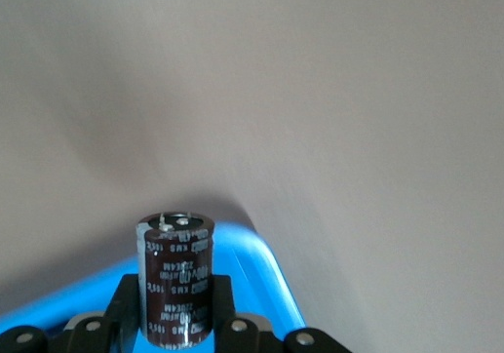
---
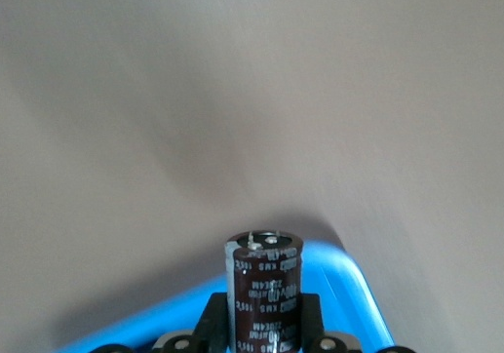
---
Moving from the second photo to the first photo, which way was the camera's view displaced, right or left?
right
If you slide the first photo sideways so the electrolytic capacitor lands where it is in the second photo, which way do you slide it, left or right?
right
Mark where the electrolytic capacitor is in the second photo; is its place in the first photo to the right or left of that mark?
left
